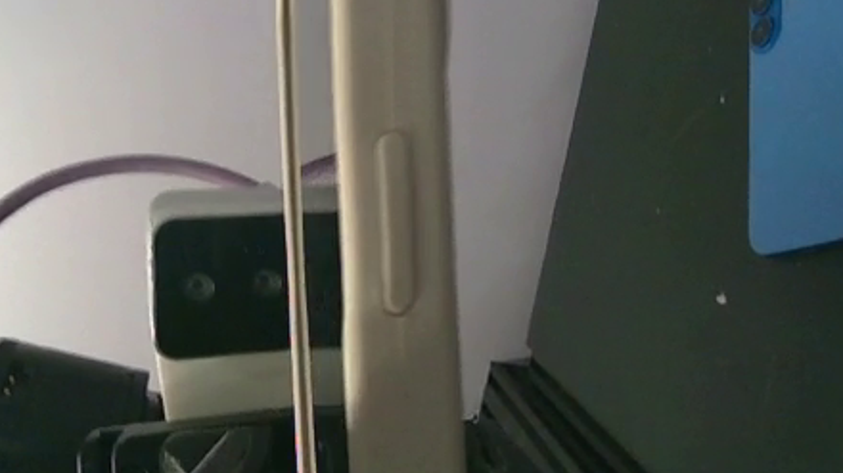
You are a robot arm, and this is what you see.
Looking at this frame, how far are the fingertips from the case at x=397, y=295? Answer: It's 4.0 cm.
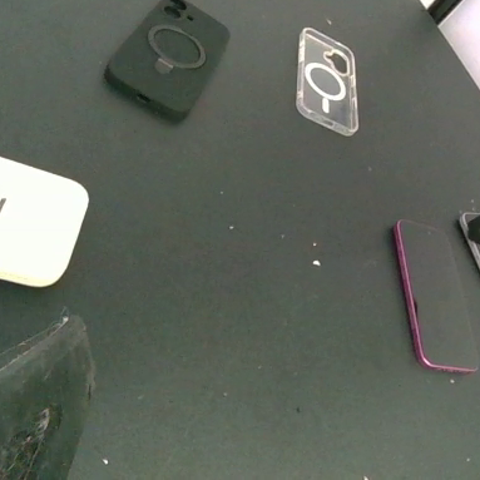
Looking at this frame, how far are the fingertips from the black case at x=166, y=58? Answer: It's 38.5 cm.
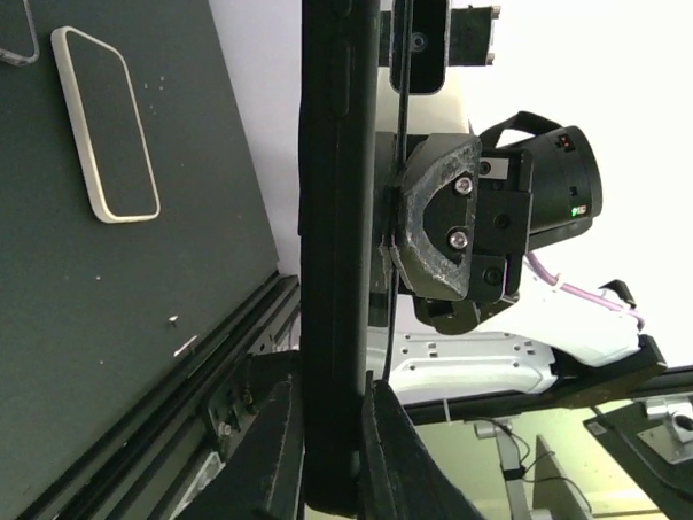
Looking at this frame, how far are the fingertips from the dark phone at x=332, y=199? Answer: It's 4.6 cm.
